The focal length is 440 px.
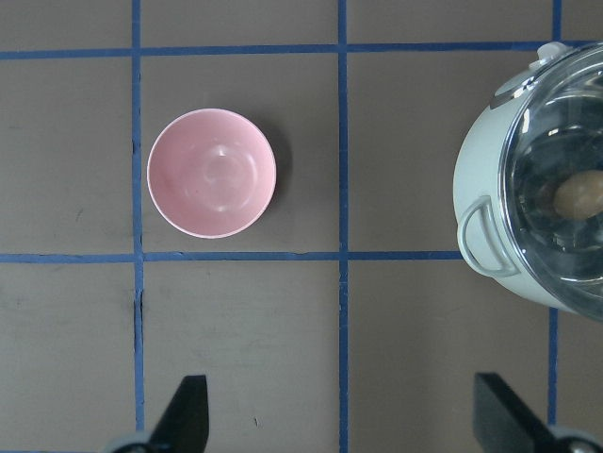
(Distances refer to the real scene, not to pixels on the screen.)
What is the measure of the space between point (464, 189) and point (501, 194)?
0.218 ft

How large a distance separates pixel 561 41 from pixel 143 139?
49.2 cm

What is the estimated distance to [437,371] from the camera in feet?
1.652

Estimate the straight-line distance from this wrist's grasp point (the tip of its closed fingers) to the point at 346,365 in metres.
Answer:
0.363

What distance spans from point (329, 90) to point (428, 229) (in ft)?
0.645

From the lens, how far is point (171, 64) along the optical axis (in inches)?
19.95

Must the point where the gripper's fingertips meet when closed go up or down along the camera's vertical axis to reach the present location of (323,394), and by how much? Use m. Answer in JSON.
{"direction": "down", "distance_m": 0.139}

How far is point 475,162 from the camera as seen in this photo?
0.409 m

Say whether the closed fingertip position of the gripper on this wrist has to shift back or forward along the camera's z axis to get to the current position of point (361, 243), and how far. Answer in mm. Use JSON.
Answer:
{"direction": "forward", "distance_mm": 343}

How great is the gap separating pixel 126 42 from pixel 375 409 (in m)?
0.515

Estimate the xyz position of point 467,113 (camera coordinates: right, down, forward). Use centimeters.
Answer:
(18.5, -12.8, 49.7)

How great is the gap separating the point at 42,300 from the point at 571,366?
62.2 cm

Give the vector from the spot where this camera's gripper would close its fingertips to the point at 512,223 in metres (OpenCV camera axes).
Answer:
(0.160, -0.061, 0.202)

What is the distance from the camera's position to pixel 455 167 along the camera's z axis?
499 millimetres

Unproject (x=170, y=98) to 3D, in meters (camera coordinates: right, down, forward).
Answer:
(-0.158, -0.148, 0.508)

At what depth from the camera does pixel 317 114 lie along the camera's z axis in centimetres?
50.2

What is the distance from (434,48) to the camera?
0.497 metres

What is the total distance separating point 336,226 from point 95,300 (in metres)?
0.297

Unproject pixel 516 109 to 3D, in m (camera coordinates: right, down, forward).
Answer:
(0.179, -0.098, 0.368)

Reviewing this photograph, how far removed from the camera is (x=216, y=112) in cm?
45.2

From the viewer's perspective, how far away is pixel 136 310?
0.513m

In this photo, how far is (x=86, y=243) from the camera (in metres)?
0.513
